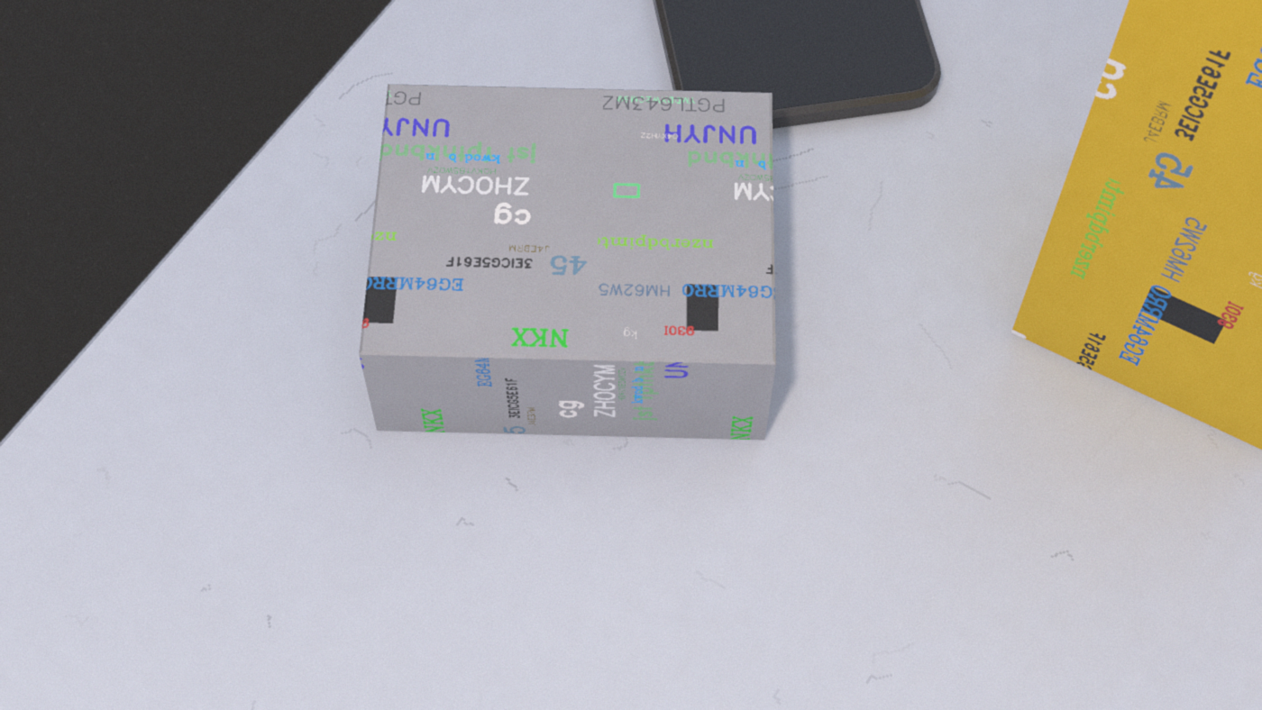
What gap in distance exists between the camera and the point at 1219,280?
18.26 inches

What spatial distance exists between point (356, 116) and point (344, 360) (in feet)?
0.266

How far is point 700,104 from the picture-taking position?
513mm

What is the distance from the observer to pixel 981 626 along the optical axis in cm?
48.6

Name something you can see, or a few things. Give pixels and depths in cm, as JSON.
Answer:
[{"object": "box", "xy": [572, 263], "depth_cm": 48.8}]

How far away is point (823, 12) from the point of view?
0.572 meters

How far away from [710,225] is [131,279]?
0.839 metres

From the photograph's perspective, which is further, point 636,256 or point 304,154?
point 304,154

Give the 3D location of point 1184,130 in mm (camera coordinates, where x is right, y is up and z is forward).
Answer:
(122, 50, 429)

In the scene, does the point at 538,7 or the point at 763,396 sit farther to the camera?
the point at 538,7

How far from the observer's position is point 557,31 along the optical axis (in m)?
0.578

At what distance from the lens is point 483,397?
1.620 ft

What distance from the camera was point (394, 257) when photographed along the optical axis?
19.24 inches

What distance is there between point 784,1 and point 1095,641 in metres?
0.210

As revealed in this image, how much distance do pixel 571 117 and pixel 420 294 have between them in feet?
0.215

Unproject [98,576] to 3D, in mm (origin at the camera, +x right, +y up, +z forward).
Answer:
(-135, -56, 491)

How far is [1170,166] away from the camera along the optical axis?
0.441 metres

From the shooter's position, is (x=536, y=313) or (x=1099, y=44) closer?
(x=536, y=313)
